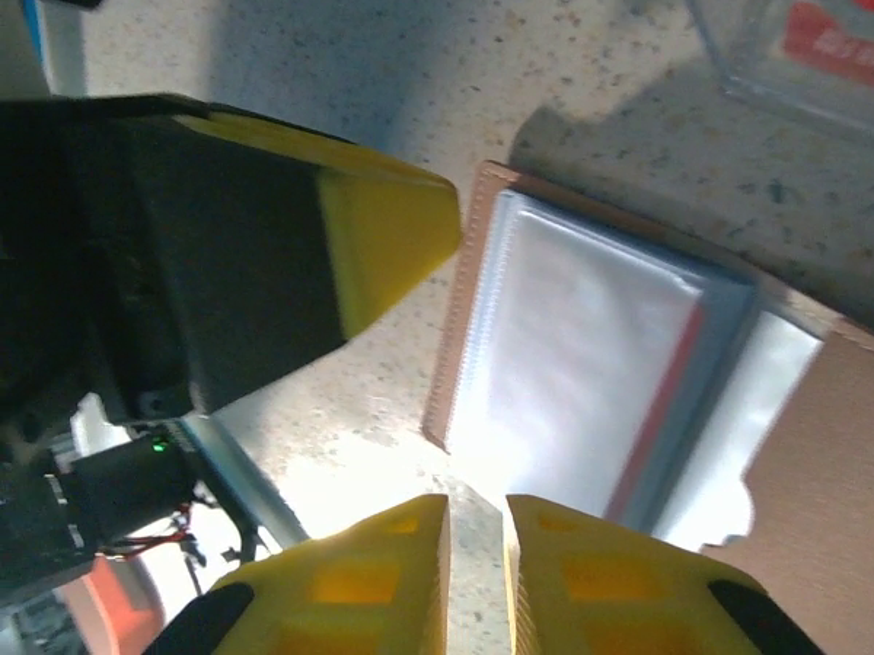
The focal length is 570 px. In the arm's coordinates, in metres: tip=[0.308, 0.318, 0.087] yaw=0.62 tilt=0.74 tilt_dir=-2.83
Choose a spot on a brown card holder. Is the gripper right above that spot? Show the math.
Brown card holder: at (839, 476)
Going straight down, the gripper lands at: (645, 403)
Offset right in the image ≈ 0.042 m
Offset up in the image ≈ -0.004 m
Image right, in the arm's axes = (cos(yaw), sin(yaw)) = (cos(0.62), sin(0.62)) = (0.814, 0.581)
Image up, in the arm's axes = (-sin(yaw), cos(yaw)) = (-0.581, 0.814)
Move = offset right × image right + offset up × image up = 0.042 × (0.814, 0.581) + (-0.004) × (-0.581, 0.814) = (0.037, 0.021) m
New position = tip + move = (0.308, 0.318) + (0.037, 0.021) = (0.345, 0.339) m
Length of the move = √(0.037² + 0.021²) = 0.043 m
Lined up (within 0.02 m)? 0.043 ≥ 0.02, so no
